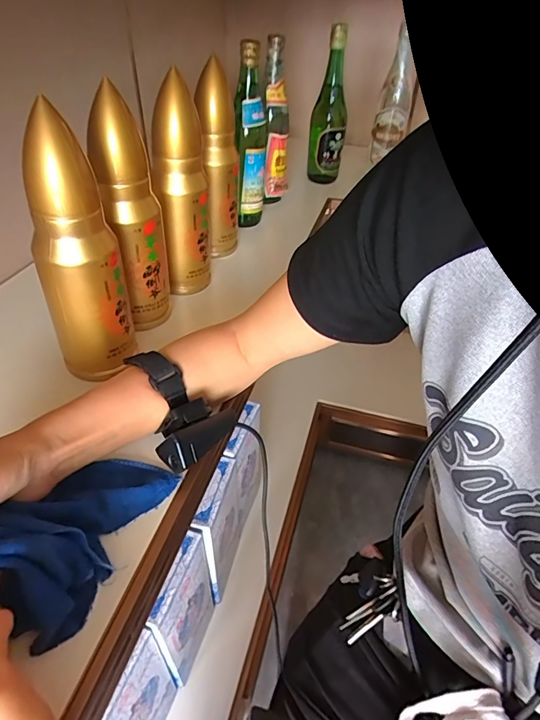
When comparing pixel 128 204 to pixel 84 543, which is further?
pixel 128 204

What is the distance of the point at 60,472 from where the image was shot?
323 millimetres

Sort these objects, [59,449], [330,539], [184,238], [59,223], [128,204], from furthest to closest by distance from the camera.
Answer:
[330,539], [184,238], [128,204], [59,223], [59,449]

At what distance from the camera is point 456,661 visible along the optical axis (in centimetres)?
33.3

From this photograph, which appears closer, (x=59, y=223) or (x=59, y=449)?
(x=59, y=449)

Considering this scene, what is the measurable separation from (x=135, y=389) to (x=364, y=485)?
103.3 centimetres

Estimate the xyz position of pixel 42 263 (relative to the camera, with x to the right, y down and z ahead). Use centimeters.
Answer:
(-19.7, -8.3, 37.1)

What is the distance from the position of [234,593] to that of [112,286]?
63.1cm

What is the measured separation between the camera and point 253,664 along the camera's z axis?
735 millimetres

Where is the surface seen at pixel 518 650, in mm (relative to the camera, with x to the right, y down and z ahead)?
(171, 200, 296)

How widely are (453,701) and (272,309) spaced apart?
323 millimetres

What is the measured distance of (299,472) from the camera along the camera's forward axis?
3.332ft

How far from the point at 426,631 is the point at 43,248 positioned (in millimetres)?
452

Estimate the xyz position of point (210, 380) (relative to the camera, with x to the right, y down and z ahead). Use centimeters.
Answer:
(-5.4, 1.9, 38.9)

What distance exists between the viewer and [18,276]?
22.52 inches

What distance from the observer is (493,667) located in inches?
12.18

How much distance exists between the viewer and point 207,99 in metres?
0.53

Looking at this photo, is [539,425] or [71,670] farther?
[71,670]

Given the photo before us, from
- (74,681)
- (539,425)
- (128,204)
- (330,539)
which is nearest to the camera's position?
(539,425)

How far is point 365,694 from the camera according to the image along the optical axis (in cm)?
38.9

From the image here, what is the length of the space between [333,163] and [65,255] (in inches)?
27.01

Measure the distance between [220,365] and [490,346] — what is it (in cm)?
23.5

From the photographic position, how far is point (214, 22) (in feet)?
3.10
